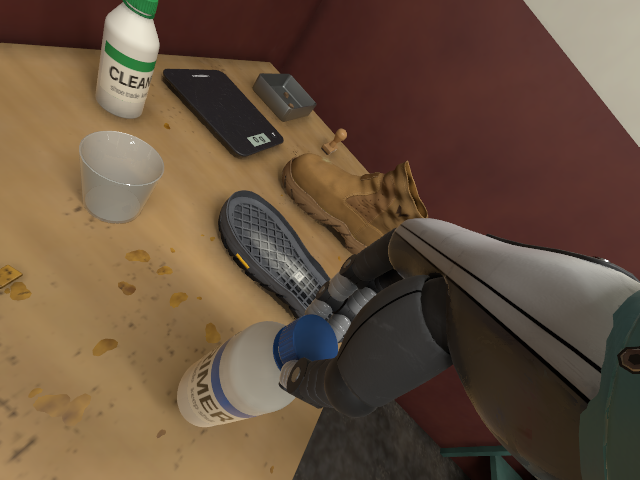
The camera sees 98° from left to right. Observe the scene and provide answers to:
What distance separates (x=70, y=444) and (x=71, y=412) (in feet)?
0.079

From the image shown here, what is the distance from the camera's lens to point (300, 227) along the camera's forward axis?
555 mm

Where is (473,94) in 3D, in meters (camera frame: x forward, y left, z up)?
(0.786, -0.436, 0.414)

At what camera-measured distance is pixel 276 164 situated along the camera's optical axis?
615 mm

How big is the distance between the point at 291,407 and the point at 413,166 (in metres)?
0.830

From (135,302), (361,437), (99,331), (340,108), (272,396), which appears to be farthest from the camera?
(361,437)

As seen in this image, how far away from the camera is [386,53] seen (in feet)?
2.708

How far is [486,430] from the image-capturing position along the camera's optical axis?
1388mm

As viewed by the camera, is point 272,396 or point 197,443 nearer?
point 272,396

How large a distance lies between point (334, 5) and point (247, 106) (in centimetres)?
48.6

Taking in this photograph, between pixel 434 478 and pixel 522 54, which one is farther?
pixel 434 478

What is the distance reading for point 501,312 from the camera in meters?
0.059

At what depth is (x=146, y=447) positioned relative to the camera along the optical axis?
25.7cm

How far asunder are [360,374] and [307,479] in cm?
134.3

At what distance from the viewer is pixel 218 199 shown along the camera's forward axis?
46.1cm

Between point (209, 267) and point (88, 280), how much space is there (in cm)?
13.1

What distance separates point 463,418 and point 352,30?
1.771 metres

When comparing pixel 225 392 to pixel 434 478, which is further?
pixel 434 478

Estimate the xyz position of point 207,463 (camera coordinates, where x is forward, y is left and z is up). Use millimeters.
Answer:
(278, 113, -225)

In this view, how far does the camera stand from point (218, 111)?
0.554 m

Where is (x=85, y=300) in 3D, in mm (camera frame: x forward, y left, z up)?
(284, 241, -62)

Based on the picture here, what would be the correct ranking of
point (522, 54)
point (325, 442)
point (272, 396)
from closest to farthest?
point (272, 396) → point (522, 54) → point (325, 442)

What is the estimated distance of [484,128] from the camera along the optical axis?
81.2 cm
